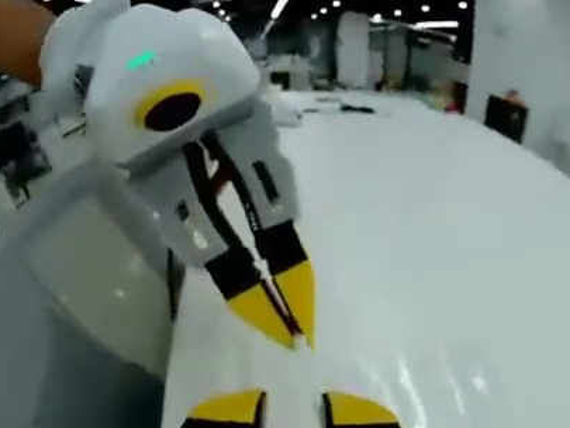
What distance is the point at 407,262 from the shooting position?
0.331m

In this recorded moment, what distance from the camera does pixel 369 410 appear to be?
76mm

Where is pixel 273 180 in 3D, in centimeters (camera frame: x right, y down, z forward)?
(-0.6, -1.7, 14.9)

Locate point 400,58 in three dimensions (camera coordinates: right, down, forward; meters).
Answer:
(1.784, -2.502, 3.987)

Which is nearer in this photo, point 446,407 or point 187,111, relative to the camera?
point 187,111

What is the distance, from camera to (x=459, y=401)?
0.177m

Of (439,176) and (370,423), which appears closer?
(370,423)

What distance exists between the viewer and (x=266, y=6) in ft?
13.342

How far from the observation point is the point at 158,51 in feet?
0.290

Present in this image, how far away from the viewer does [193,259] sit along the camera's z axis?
0.488 ft

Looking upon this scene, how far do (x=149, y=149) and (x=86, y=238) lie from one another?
0.711 ft

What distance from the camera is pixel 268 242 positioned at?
150 mm

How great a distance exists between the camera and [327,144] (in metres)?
0.699

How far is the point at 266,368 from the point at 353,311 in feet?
0.333

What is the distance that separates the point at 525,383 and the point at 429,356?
0.364 ft

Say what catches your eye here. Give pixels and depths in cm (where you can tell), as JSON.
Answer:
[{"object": "table", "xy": [515, 254], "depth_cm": 34.0}, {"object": "mesh chair", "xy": [21, 366]}]

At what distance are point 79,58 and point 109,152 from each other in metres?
0.045

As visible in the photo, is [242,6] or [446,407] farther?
[242,6]
